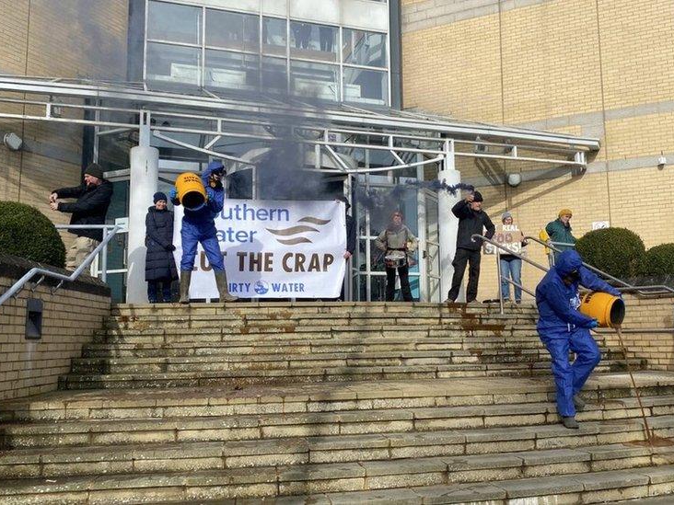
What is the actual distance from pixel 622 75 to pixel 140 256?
1007cm

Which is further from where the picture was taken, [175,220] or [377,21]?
[377,21]

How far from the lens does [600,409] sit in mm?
5483

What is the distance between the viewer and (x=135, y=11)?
12.8m

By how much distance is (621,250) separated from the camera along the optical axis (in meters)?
9.19

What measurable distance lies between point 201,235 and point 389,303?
249 centimetres

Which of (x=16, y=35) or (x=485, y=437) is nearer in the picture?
(x=485, y=437)

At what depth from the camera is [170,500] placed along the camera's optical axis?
423 cm

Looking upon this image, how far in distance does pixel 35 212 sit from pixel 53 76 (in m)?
5.98

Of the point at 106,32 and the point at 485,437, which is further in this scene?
the point at 106,32

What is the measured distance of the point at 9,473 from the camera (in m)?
4.46

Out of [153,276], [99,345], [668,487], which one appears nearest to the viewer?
[668,487]

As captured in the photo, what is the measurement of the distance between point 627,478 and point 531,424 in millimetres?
993

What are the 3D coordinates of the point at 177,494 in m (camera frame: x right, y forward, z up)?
(-1.06, 4.26, -1.61)

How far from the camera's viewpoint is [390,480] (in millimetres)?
4422

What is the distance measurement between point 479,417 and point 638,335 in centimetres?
428

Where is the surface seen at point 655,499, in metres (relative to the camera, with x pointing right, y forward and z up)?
(2.32, 4.42, -1.80)

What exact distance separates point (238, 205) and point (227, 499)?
18.4ft

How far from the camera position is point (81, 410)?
5.13 meters

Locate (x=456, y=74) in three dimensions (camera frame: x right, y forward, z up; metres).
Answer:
(2.76, 14.36, 4.13)

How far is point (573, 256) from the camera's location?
5.18 metres

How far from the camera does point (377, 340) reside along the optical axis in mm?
7223

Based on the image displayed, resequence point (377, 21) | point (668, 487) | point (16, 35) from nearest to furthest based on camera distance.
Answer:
point (668, 487) → point (16, 35) → point (377, 21)
